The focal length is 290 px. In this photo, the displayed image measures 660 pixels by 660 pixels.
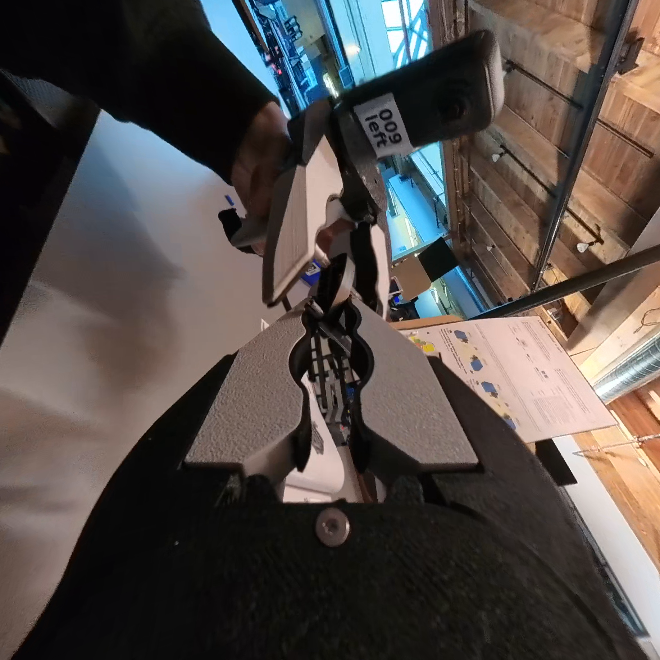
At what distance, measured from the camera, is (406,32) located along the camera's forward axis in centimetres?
467.6

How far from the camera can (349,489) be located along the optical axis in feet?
1.36

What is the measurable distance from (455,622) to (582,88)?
4.69 meters

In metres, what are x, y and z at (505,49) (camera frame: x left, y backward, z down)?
(-2.268, -3.668, -3.613)

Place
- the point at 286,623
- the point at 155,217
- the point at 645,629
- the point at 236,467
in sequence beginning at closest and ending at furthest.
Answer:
the point at 286,623, the point at 236,467, the point at 155,217, the point at 645,629

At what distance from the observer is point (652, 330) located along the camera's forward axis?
273.1cm

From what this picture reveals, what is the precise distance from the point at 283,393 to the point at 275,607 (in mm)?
45

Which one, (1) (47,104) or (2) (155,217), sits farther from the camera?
(2) (155,217)

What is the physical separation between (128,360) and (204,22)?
20.9 cm

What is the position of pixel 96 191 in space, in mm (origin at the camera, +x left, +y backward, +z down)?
(170, -211, -101)

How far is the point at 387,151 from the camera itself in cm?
20.8

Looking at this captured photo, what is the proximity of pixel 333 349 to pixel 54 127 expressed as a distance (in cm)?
35.7

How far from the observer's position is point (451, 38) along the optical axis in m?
4.17

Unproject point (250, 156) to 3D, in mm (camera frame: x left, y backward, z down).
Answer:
(53, -190, -115)

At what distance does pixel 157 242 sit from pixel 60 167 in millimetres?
72

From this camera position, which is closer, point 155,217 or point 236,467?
point 236,467

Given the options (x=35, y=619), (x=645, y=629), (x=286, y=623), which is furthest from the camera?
(x=645, y=629)

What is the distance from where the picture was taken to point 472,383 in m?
0.61

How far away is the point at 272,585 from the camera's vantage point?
0.144 ft

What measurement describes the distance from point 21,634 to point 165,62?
264 millimetres

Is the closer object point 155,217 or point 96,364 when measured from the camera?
point 96,364

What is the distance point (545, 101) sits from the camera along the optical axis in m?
3.50

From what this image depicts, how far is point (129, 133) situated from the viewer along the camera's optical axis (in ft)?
0.89
